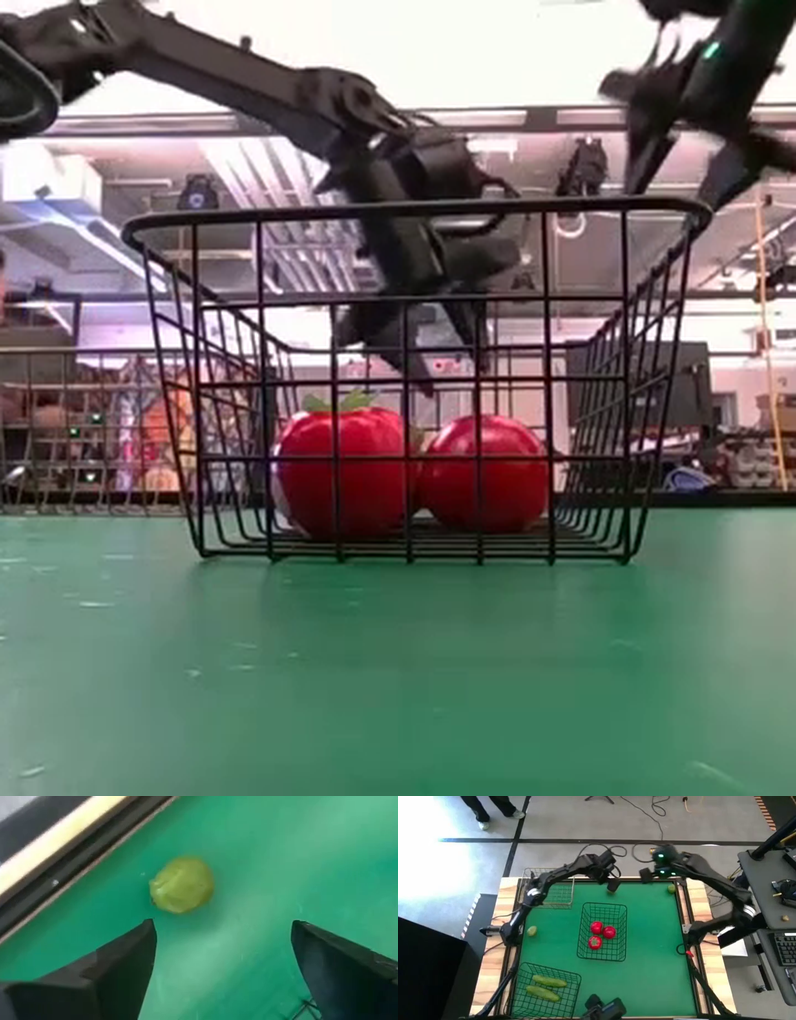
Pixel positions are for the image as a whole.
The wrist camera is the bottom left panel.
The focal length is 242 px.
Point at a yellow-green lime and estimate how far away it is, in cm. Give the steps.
Position in the image: (181, 885)
Edge pixels: (152, 899), (210, 870)
Apparent size = √((210 − 152)² + (899 − 870)²) = 65 px
Real size ≈ 5.1 cm
Depth = focal length × real size ÷ apparent size = 242 × 5.1 ÷ 65 = 19.0 cm
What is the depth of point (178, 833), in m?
0.224
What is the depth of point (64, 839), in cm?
18.9
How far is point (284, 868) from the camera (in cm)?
24.6
